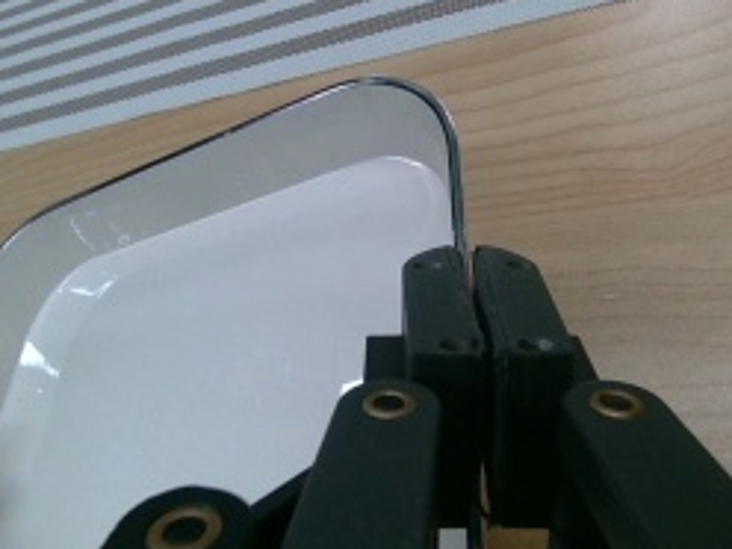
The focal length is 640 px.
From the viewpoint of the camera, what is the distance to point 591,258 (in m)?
0.15

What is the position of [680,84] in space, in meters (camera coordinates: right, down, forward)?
(0.088, -0.053, 0.171)

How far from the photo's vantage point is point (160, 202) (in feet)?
0.67

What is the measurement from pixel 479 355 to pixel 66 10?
0.39m

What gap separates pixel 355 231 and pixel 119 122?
0.517 feet

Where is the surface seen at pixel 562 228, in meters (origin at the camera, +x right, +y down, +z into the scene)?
(0.051, -0.012, 0.163)

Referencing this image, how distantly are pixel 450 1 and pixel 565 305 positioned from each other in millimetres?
138

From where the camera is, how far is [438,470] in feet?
0.20

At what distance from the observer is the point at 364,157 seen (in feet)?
0.59

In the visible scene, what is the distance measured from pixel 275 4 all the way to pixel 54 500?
214 mm

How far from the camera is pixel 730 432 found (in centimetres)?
12.2

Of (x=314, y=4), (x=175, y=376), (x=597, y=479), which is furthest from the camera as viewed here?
(x=314, y=4)

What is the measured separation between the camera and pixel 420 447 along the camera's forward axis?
0.208 ft

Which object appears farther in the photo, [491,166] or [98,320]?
[98,320]

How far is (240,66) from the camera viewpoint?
0.881 feet

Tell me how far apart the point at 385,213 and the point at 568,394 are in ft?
0.35

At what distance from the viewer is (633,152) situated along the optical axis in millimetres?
166

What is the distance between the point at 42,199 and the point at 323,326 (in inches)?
6.63

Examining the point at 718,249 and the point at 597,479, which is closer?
the point at 597,479

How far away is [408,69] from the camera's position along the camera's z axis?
223mm

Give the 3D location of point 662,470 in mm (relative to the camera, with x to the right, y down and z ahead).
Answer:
(28, 18, 58)

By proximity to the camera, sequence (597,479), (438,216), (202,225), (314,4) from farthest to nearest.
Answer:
(314,4) → (202,225) → (438,216) → (597,479)

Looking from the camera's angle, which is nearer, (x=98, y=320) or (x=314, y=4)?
(x=98, y=320)
